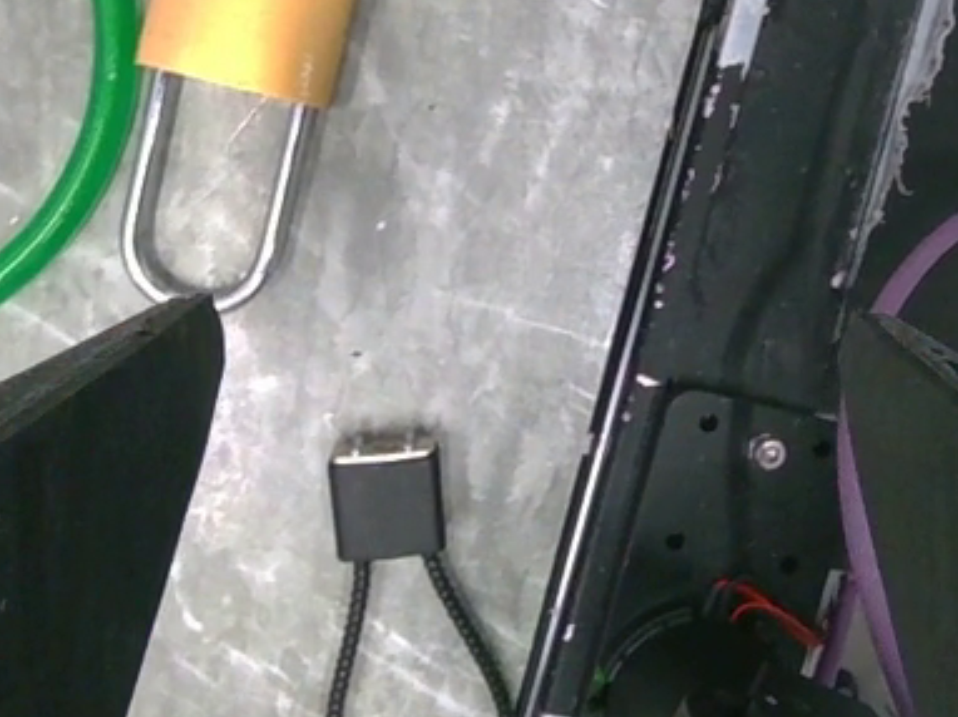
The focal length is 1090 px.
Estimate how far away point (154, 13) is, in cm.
30.9
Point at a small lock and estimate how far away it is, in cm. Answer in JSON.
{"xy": [247, 16], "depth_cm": 31.0}
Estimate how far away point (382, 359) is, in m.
0.341
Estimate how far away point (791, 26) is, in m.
0.354
